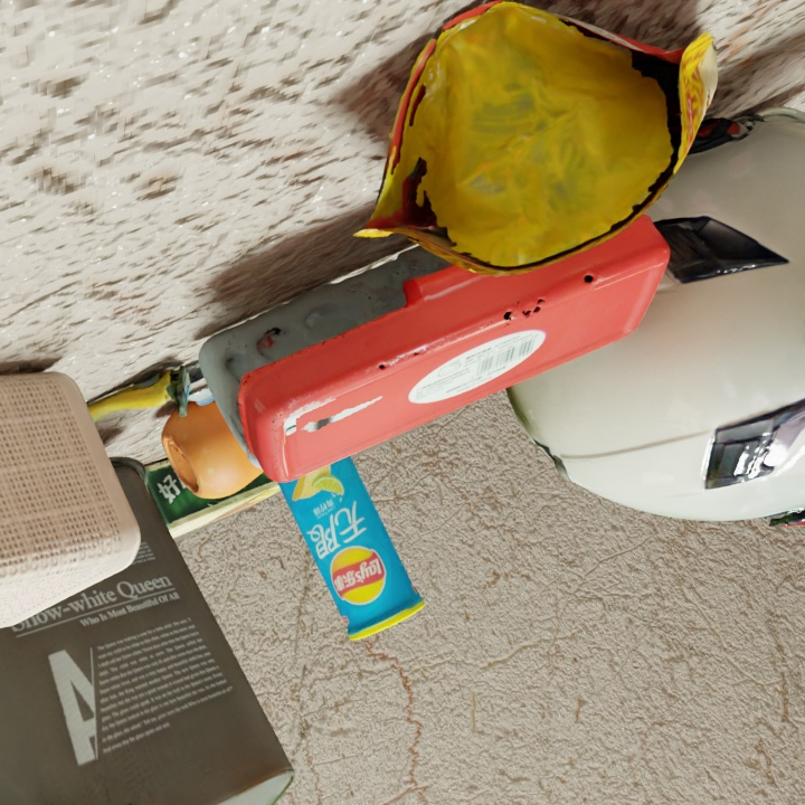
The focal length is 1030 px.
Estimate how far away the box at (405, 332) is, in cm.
47.7
